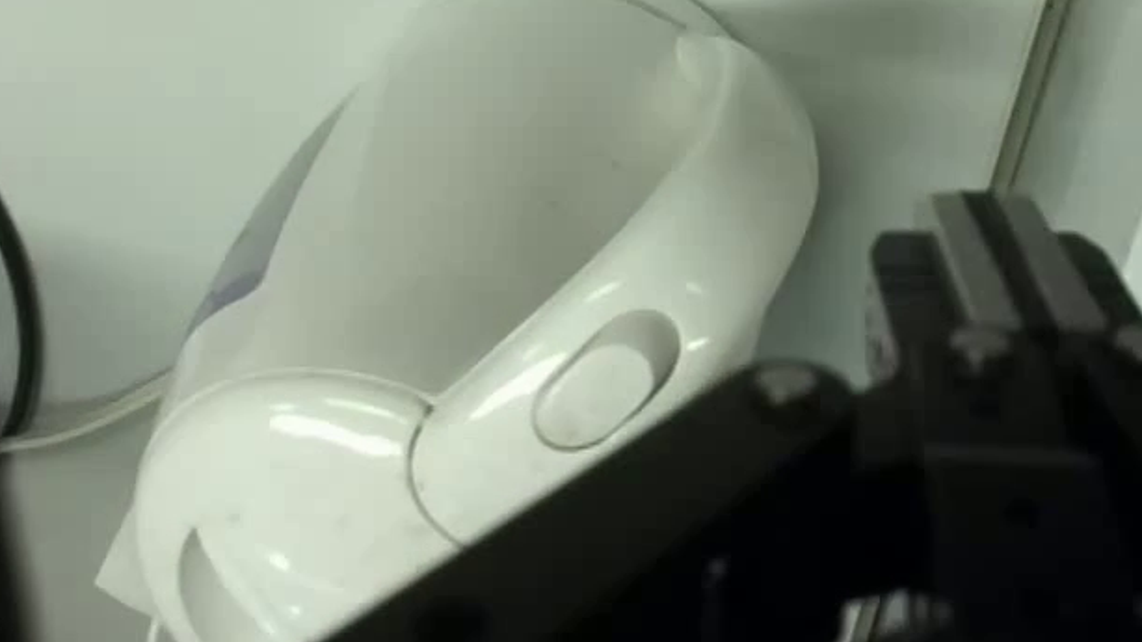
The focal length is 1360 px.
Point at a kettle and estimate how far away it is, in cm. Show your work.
Position in the image: (508, 159)
Edge pixels: (133, 498), (763, 59)
Size in pixels = √((763 − 133)² + (498 − 59)²) = 768 px
Actual size ≈ 17.0 cm
Distance = focal length × actual size ÷ size in pixels = 1360 × 17.0 ÷ 768 = 30.1 cm
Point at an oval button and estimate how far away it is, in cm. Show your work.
Position in the image: (601, 389)
Edge pixels: (548, 443), (668, 319)
Size in pixels = √((668 − 548)² + (443 − 319)²) = 173 px
Actual size ≈ 3.3 cm
Distance = focal length × actual size ÷ size in pixels = 1360 × 3.3 ÷ 173 = 25.9 cm
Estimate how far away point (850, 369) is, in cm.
50.9
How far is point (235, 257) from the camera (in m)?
0.331
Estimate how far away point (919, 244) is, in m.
0.164
